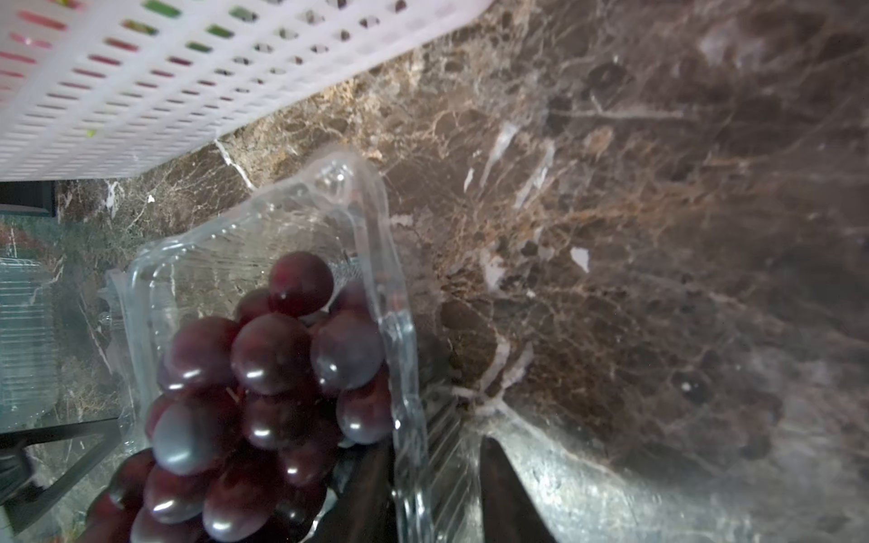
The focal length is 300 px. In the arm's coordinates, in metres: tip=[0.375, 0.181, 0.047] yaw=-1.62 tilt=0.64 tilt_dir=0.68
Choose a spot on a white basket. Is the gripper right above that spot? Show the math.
White basket: at (125, 82)
Where the gripper would land: (469, 410)
Offset right in the picture ≈ -0.096 m
Offset up in the picture ≈ 0.112 m
Picture right, in the arm's axes = (cos(yaw), sin(yaw)) = (cos(-1.62), sin(-1.62)) = (-0.049, -0.999)
Picture up, in the arm's axes = (-sin(yaw), cos(yaw)) = (0.999, -0.049)
Move = offset right × picture right + offset up × picture up = -0.096 × (-0.049, -0.999) + 0.112 × (0.999, -0.049) = (0.117, 0.090) m
Target = tip + move = (0.375, 0.181) + (0.117, 0.090) = (0.492, 0.271) m
Length of the move = √(0.117² + 0.090²) = 0.148 m
Lined up (within 0.02 m)? 0.148 ≥ 0.02, so no
